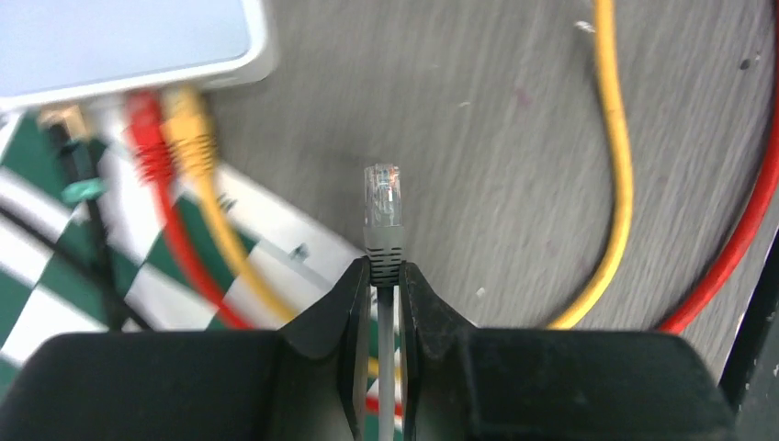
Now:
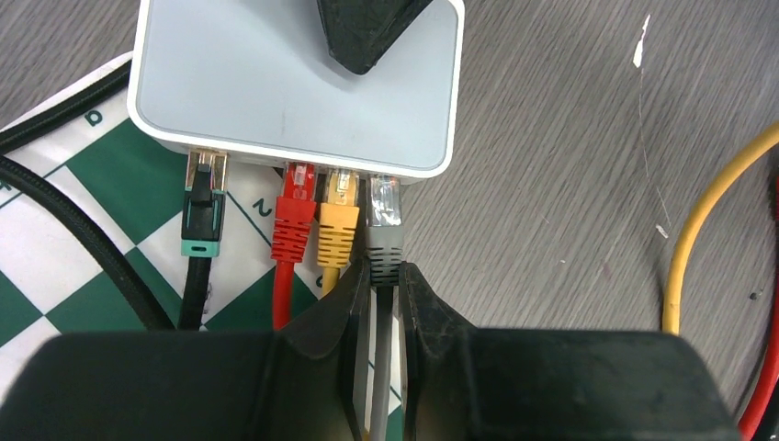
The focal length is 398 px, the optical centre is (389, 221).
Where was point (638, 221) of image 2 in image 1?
[551, 25]
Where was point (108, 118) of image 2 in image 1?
[6, 116]
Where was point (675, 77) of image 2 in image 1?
out of view
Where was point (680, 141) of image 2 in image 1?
out of view
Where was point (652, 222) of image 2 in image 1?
[570, 20]
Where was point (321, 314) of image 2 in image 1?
on the gripper
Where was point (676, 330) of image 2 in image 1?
[626, 138]
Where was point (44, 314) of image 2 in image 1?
[34, 284]
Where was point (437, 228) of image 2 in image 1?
[314, 114]
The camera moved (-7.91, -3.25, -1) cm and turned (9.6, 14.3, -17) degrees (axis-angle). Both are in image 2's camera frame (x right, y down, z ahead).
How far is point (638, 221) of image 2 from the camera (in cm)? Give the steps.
In image 1: (551, 25)
Lens distortion: small
With the camera's turn undone = (551, 25) rotated by (-9.6, -14.3, 17) degrees = (473, 147)
Disparity in x = 473 - 638 = -165 px
Pixels from centre = 473 - 389 = 84 px
Depth = (focal length * move right - pixels from centre * move ahead) / disparity = (398 * (-7.91) - 84 * (-1)) / (-165) = (-3148.18 - (-84)) / (-165) = -3064.18 / (-165) = 18.6 cm
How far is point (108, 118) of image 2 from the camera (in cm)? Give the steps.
In image 1: (6, 116)
Lens distortion: small
With the camera's turn undone = (6, 116) rotated by (-9.6, -14.3, 17) degrees = (-153, 12)
Disparity in x = -153 - 108 = -261 px
Pixels from centre = -153 - 389 = -542 px
Depth = (focal length * move right - pixels from centre * move ahead) / disparity = (398 * (-7.91) - (-542) * (-1)) / (-261) = (-3148.18 - 542) / (-261) = -3690.18 / (-261) = 14.1 cm
